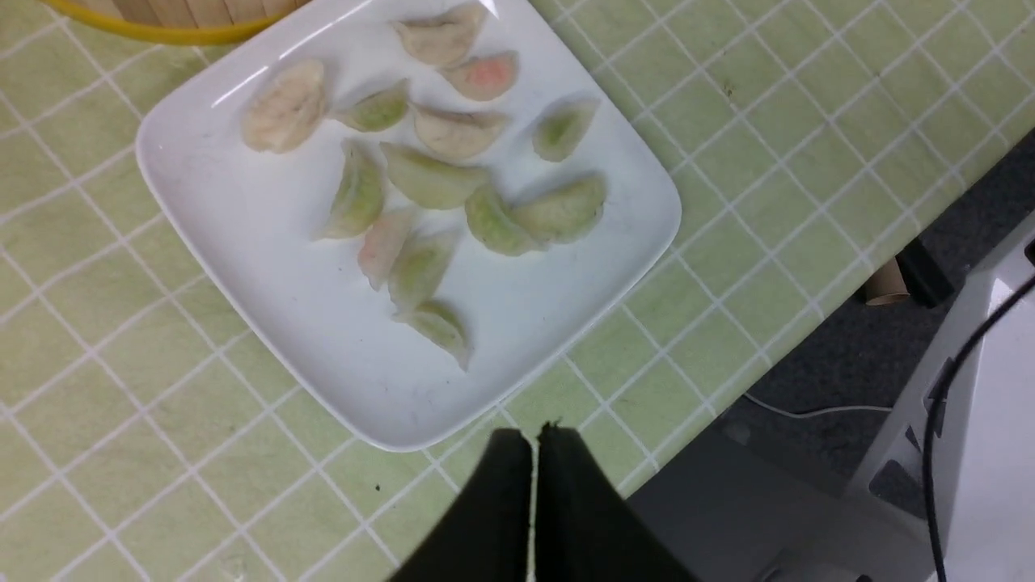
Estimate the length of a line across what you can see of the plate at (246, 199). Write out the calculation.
True size ≈ 23.8 cm
Edges: (246, 319), (575, 59)
Size in the image = sqrt((575 - 246)^2 + (319 - 59)^2) = 419 px
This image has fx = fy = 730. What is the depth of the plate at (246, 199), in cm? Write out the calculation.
Distance = focal length * true size / size in the image = 730 * 23.8 / 419 = 41.5 cm
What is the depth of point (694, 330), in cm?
43.9
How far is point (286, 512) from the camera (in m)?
0.382
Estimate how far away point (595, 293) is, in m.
0.421
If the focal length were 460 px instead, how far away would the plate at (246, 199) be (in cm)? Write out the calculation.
Distance = focal length * true size / size in the image = 460 * 23.8 / 419 = 26.1 cm
